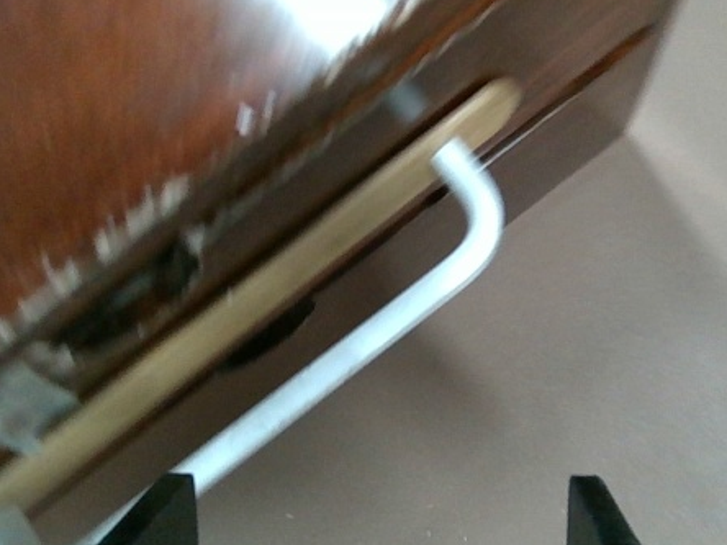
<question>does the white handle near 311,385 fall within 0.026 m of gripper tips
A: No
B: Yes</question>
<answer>A</answer>
